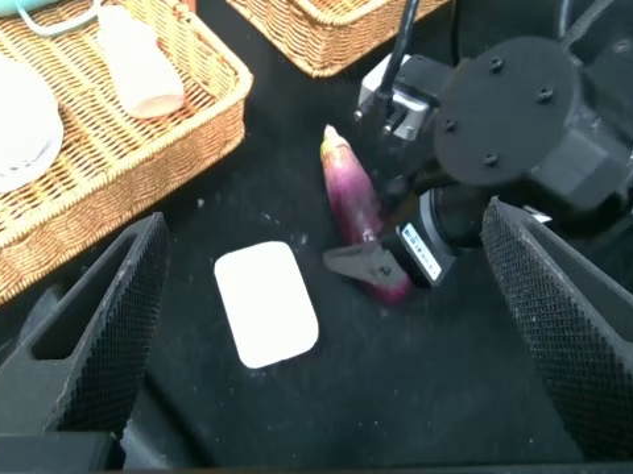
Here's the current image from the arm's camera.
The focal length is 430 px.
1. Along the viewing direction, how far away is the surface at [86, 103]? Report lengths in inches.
It's roughly 14.1 in from the lens.
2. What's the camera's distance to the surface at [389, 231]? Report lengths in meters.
Depth: 0.263 m.
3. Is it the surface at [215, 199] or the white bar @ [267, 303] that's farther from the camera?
The surface at [215, 199] is deeper.
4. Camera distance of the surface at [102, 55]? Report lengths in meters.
Its depth is about 0.380 m.
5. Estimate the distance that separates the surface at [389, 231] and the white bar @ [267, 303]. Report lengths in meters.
About 0.103 m apart.
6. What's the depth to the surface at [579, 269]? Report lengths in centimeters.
Estimated at 9.5 cm.
